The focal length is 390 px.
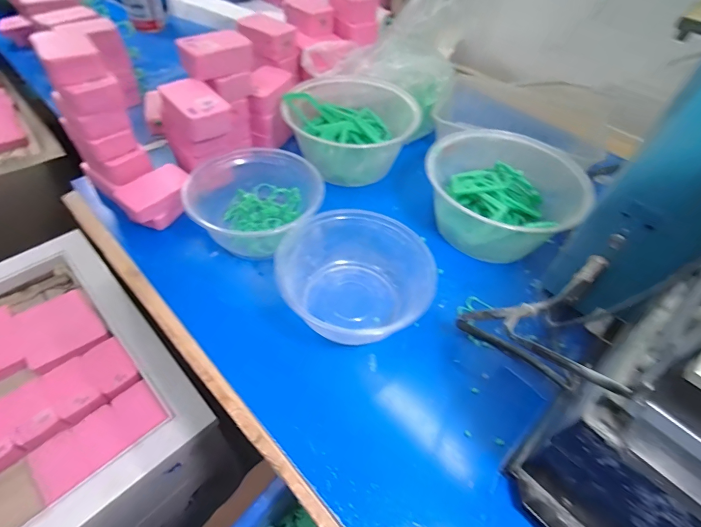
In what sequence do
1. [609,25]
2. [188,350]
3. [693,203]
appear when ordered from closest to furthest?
[693,203], [188,350], [609,25]

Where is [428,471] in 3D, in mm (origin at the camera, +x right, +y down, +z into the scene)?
(57, 153, 283)

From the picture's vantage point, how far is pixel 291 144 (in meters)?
0.545

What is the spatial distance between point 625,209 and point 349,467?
28.1cm

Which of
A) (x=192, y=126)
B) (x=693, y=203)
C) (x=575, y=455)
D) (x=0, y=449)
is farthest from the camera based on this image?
(x=0, y=449)

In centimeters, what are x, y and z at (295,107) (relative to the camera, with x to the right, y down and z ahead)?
(-7.0, -19.7, 48.7)

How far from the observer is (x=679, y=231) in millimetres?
269

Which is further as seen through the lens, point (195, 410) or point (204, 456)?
point (204, 456)

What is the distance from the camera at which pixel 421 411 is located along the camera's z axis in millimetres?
312

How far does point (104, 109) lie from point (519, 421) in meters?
0.473

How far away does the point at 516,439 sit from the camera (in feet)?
0.973

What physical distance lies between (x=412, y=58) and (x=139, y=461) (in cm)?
59.6

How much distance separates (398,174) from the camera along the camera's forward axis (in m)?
0.504

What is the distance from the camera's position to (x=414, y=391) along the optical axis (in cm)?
32.2

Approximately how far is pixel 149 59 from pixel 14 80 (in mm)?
304

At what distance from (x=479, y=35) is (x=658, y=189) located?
596mm

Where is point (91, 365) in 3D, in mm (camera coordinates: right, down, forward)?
(-328, 128, 488)

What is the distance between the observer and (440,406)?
1.039 ft

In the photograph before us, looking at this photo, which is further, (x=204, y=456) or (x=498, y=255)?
(x=204, y=456)

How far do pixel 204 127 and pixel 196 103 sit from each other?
27mm

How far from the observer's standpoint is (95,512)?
1.248 ft

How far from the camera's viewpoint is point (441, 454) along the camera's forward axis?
0.292 m

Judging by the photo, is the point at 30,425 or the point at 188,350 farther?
the point at 30,425
